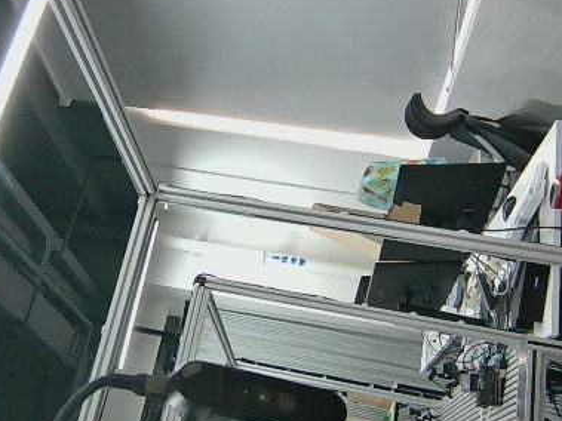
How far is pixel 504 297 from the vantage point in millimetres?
2212

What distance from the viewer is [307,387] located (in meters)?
0.403

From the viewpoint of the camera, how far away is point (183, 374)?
1.273ft

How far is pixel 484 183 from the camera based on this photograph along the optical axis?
86.71 inches

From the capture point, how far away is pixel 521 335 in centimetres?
196.7

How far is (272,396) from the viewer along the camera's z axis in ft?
1.276

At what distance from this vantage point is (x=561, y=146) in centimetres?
225.7

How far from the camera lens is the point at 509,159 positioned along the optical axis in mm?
2745
